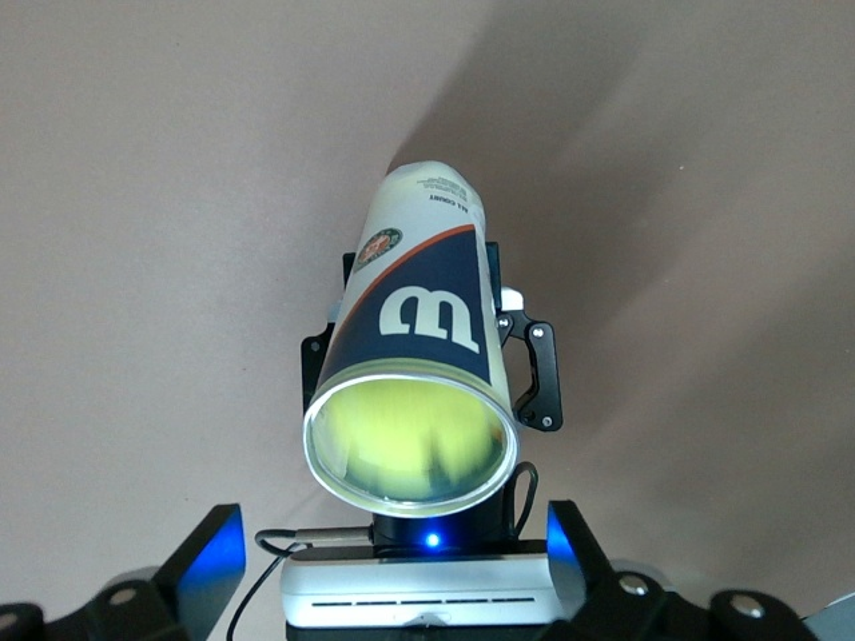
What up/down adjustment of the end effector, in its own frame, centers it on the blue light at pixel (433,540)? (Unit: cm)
down: 3.4
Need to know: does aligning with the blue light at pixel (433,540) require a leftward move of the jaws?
No
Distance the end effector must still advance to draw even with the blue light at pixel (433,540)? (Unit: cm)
4.2
